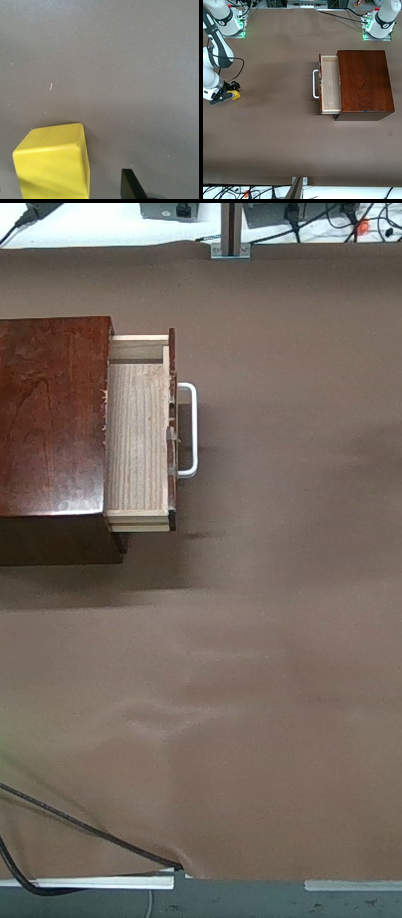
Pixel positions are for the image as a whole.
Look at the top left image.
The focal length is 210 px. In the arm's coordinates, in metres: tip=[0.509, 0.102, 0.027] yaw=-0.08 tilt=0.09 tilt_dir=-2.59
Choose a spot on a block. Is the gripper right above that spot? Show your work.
Block: at (54, 167)
Where the gripper would land: (62, 174)
Error right in the picture ~ -0.003 m
Error up in the picture ~ 0.016 m
Picture right, in the arm's axes = (cos(yaw), sin(yaw)) = (cos(-0.08), sin(-0.08)) = (0.997, -0.080)
Picture up, in the arm's axes = (-sin(yaw), cos(yaw)) = (0.080, 0.997)
Move = error right * picture right + error up * picture up = -0.003 * (0.997, -0.080) + 0.016 * (0.080, 0.997) = (-0.002, 0.016) m
Goal = tip + move = (0.509, 0.102) + (-0.002, 0.016) = (0.507, 0.118) m
Distance to move = sqrt((-0.002)**2 + 0.016**2) = 0.016 m
Lined up (within 0.02 m)? 0.016 < 0.02, so yes
